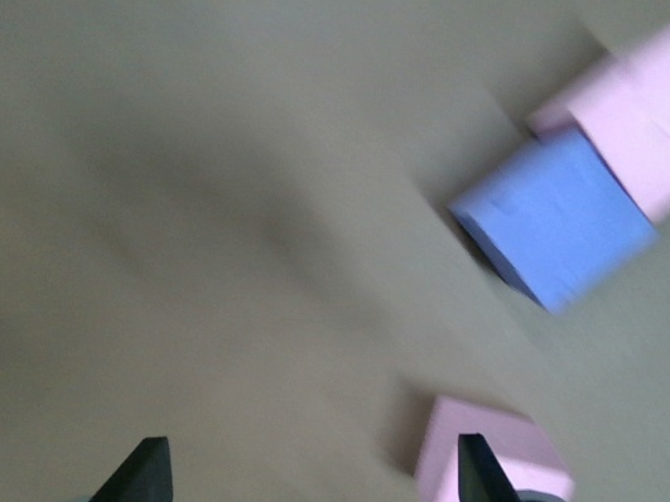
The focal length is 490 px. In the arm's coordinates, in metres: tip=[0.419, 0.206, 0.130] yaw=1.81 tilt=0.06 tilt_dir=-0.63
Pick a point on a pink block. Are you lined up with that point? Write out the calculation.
Pink block: pixel (534, 466)
Spot straight below the gripper: (337, 327)
Error right in the image ≈ 0.102 m
Error up in the image ≈ -0.056 m
Image right, in the arm's axes = (cos(yaw), sin(yaw)) = (cos(1.81), sin(1.81)) = (-0.237, 0.972)
Image up, in the arm's axes = (-sin(yaw), cos(yaw)) = (-0.972, -0.237)
Move = error right * image right + error up * image up = 0.102 * (-0.237, 0.972) + (-0.056) * (-0.972, -0.237) = (0.030, 0.112) m
Goal = tip + move = (0.419, 0.206) + (0.030, 0.112) = (0.449, 0.318) m
Distance to move = sqrt(0.030^2 + 0.112^2) = 0.116 m
Lined up (within 0.02 m)? 0.116 >= 0.02, so no
